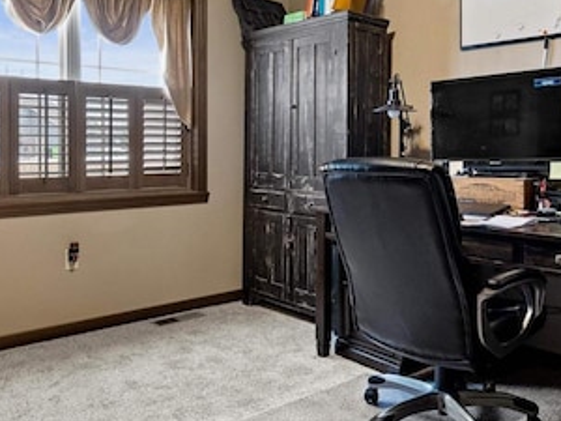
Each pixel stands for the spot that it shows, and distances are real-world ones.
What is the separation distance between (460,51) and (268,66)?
139 cm

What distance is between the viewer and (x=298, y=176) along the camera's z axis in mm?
3889

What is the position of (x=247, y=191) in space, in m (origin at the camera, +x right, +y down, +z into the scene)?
(-0.24, -0.15, 4.37)

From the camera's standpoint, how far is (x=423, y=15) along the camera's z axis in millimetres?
3514

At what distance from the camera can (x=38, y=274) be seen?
11.7 feet

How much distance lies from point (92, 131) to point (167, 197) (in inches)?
25.8

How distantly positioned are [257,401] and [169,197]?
1766 mm

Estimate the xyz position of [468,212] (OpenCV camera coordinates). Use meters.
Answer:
(0.92, 0.00, 2.79)

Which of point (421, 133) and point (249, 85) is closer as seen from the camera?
point (421, 133)

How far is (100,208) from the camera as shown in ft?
12.3

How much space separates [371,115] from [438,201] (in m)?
1.91

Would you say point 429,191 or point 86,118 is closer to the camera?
point 429,191

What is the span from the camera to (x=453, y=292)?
1.93m

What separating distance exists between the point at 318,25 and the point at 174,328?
2.14 metres

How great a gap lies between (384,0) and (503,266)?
2.25m

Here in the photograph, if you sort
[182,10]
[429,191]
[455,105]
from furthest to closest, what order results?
[182,10], [455,105], [429,191]

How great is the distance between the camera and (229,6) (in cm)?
420

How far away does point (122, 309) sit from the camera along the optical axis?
3896mm

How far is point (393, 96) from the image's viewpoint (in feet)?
11.3

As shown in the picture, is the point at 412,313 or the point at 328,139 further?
the point at 328,139

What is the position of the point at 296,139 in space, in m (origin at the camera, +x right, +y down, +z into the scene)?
(0.11, -0.49, 3.88)

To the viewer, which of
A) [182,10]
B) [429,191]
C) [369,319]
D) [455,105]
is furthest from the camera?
[182,10]

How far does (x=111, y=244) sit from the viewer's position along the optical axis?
382 centimetres
